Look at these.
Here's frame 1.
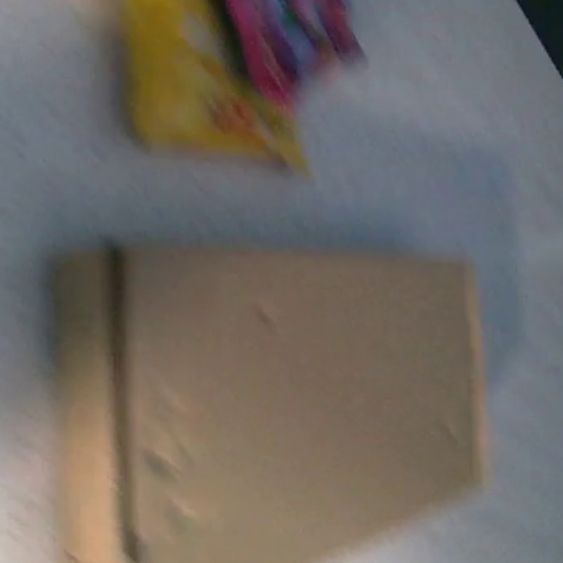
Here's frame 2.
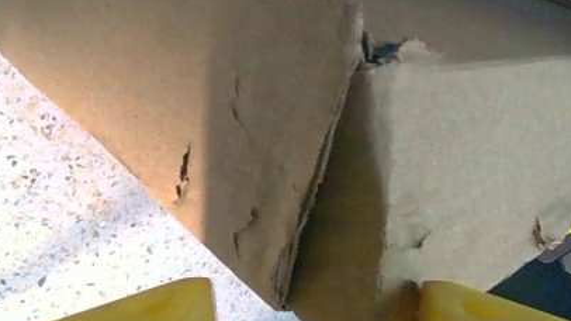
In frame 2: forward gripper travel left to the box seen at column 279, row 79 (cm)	1.2
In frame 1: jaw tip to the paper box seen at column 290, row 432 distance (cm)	21.2
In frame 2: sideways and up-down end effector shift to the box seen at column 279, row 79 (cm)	0.6 to the left and 3.7 up
